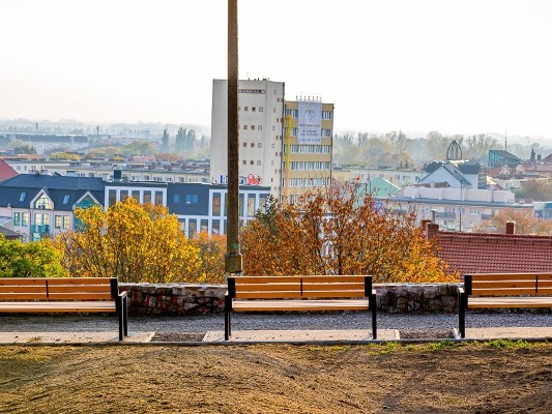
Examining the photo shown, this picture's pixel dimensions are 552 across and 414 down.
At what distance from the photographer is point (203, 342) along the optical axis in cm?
1440

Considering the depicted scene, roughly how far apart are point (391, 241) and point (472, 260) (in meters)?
15.0

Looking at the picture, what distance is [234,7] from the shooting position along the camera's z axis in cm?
1746

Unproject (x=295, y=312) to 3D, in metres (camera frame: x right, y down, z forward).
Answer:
(0.28, 1.49, 16.78)

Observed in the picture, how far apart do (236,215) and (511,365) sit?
234 inches

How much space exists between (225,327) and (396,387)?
127 inches

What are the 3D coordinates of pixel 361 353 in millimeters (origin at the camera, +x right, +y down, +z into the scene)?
(991, 1689, 13615)

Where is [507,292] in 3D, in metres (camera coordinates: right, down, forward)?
(2.94, 1.08, 14.93)

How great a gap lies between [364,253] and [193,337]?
80.0ft

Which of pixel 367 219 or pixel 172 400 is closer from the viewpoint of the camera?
pixel 172 400

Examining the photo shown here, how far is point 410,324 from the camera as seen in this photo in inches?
619

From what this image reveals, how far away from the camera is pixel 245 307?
1489 cm

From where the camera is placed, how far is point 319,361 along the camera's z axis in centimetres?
1316

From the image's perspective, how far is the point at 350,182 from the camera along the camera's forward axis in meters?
54.9

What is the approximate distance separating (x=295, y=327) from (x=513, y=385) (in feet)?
14.3

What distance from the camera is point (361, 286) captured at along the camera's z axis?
15.0 metres

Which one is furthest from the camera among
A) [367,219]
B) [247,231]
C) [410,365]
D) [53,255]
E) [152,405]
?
[247,231]

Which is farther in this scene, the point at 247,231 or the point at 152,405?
the point at 247,231

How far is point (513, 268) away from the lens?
171 feet

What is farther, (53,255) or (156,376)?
(53,255)

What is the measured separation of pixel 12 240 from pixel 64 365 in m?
20.3

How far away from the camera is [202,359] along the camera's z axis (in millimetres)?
11930

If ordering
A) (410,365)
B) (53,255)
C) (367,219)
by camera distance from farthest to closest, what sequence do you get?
(367,219)
(53,255)
(410,365)
